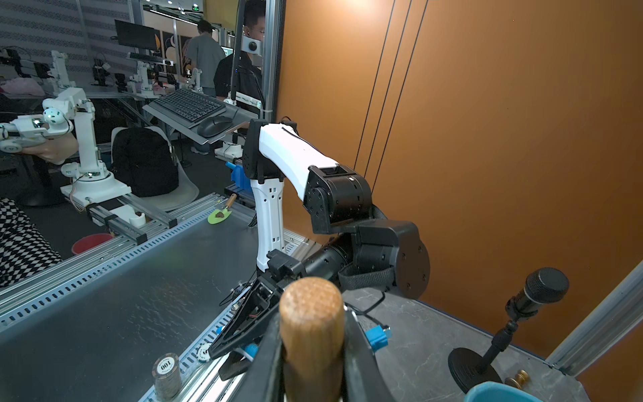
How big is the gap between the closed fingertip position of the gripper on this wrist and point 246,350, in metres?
0.17

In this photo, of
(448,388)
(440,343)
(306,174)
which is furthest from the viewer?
(440,343)

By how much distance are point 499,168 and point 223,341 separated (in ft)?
2.20

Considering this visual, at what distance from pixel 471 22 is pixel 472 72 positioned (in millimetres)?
95

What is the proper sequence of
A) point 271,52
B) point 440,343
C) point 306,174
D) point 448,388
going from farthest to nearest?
point 271,52 > point 440,343 > point 448,388 > point 306,174

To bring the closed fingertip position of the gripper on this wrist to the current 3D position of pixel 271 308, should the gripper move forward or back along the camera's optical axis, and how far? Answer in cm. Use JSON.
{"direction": "forward", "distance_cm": 12.8}

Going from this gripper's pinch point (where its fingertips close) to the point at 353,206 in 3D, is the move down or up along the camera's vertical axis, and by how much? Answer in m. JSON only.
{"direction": "up", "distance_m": 0.038}

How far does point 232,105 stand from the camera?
0.75 meters

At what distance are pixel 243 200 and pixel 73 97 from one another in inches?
24.24

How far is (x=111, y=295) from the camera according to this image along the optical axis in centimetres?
56.2

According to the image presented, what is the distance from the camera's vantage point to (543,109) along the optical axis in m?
0.49

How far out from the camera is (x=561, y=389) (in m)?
0.55

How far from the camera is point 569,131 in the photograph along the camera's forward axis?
1.582ft

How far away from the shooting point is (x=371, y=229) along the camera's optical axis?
9.87 inches

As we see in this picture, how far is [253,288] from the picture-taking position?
0.26 metres

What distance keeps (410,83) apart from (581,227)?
51.0cm

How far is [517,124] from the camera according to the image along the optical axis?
1.690ft

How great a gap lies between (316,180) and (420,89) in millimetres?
450

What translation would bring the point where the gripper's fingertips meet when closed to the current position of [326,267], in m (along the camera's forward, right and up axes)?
(0.172, 0.014, -0.028)

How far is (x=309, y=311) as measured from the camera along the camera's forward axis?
0.07 metres

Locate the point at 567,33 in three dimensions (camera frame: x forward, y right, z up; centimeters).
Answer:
(43.9, 49.4, 29.6)

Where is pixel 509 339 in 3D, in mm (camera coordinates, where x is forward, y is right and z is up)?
(467, 406, -278)

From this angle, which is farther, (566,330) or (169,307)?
(566,330)

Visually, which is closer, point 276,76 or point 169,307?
point 169,307

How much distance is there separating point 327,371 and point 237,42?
0.69m

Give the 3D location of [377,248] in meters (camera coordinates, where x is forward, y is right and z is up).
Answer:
(0.244, 0.069, -0.052)
